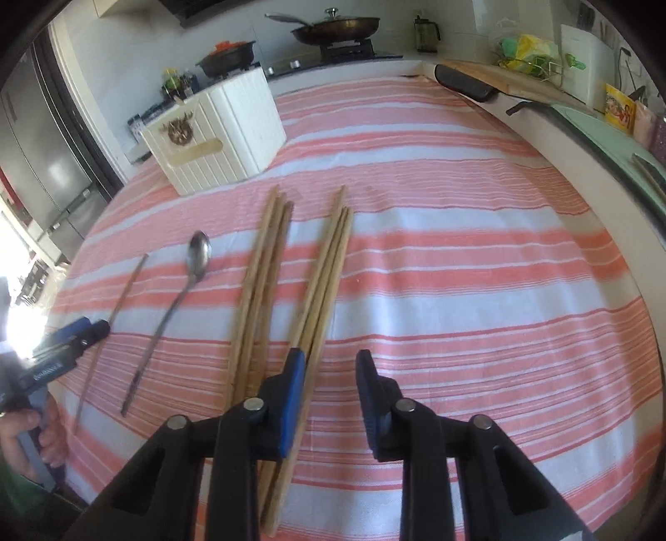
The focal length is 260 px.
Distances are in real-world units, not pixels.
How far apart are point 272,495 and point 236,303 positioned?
12.9cm

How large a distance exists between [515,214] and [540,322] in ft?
0.327

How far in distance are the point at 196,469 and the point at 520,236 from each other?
0.760 feet

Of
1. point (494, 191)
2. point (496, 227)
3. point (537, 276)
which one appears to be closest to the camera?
point (537, 276)

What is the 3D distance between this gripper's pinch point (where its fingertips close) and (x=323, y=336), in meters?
0.020

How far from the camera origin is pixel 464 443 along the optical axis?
6.3 centimetres

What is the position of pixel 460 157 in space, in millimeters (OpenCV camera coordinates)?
(142, -139, 222)

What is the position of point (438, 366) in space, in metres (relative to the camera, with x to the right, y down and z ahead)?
(0.059, 0.042, 0.123)

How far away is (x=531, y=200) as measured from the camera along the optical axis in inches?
6.69

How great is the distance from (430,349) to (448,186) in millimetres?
152

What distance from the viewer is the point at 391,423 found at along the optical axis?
7.3cm

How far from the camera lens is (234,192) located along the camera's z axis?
0.267 meters

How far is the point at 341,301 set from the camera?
0.521ft

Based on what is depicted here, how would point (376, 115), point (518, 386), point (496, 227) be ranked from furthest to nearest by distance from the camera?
point (376, 115), point (496, 227), point (518, 386)

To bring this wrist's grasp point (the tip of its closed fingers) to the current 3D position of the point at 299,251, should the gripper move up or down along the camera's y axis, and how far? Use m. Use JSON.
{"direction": "up", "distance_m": 0.064}

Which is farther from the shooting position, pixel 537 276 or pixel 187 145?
pixel 187 145

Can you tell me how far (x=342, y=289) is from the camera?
0.535 ft

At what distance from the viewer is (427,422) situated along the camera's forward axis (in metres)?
0.067

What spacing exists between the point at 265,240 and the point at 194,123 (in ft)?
0.571

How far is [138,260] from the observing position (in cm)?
24.7

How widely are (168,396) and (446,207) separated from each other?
0.255 m

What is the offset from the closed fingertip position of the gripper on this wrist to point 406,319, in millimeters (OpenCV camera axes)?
(44, -18, 12)

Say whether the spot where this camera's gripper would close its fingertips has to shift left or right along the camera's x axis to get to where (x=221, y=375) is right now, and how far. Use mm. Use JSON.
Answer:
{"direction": "left", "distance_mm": 69}

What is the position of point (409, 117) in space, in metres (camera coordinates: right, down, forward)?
(0.119, -0.249, 0.299)

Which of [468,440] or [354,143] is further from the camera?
[354,143]

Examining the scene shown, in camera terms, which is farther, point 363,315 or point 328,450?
point 363,315

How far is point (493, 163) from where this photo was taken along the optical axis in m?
0.208
